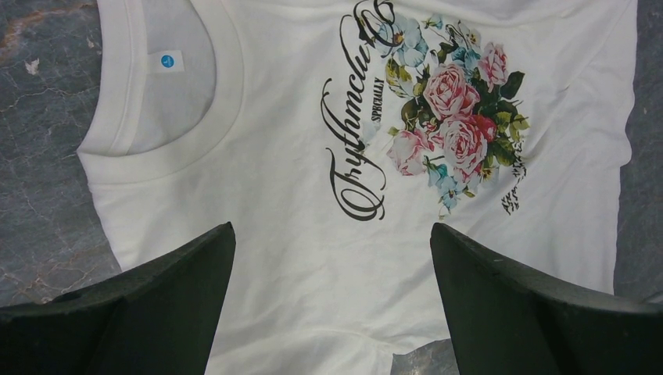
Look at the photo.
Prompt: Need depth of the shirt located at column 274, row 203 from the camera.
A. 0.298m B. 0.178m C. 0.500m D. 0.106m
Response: A.

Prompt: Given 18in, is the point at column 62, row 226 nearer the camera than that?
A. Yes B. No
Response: A.

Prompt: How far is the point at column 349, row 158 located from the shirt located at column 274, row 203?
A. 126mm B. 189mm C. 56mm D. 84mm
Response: D.

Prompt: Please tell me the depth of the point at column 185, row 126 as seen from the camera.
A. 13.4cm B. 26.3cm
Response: B.

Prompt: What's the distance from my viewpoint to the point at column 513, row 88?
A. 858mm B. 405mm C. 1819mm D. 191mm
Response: B.

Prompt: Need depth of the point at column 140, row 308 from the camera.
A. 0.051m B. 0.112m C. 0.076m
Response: C.

